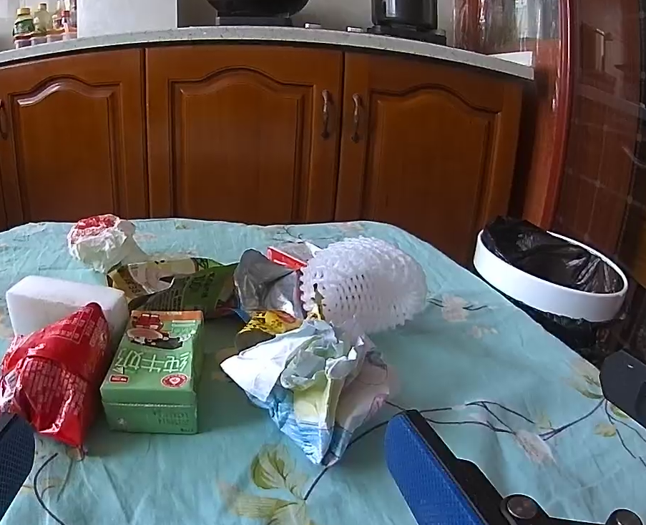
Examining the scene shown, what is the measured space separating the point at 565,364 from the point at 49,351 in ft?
1.200

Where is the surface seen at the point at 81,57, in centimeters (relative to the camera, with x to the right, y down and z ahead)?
(-54.8, -51.5, 87.0)

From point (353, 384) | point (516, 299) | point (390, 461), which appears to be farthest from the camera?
point (516, 299)

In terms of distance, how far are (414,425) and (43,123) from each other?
3.795ft

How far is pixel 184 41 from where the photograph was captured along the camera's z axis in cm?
87.9

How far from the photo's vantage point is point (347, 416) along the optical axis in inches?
8.11

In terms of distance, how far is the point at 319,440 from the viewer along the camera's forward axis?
7.88 inches

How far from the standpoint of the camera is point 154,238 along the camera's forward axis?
0.471 meters

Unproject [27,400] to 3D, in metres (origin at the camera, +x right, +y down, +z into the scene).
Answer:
(-0.143, 0.069, 0.175)

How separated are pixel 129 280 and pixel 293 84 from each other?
77.0 cm

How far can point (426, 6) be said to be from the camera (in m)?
1.079

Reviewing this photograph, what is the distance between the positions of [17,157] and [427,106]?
1.050m

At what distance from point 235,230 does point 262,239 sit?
44 mm

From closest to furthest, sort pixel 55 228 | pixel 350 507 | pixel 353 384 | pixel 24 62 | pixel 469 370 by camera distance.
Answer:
1. pixel 350 507
2. pixel 353 384
3. pixel 469 370
4. pixel 55 228
5. pixel 24 62

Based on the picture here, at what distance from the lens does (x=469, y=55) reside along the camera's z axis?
89.7 centimetres

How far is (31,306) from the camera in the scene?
0.751 ft

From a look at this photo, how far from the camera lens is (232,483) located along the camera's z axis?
7.37 inches

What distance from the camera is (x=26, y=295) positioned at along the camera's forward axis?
9.00 inches

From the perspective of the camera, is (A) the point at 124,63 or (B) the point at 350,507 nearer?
(B) the point at 350,507

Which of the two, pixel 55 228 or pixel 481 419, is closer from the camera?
pixel 481 419

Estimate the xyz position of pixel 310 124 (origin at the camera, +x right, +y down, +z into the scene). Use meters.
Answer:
(-0.017, -0.312, 0.971)

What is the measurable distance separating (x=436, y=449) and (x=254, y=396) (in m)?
0.139

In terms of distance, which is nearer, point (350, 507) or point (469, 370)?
point (350, 507)
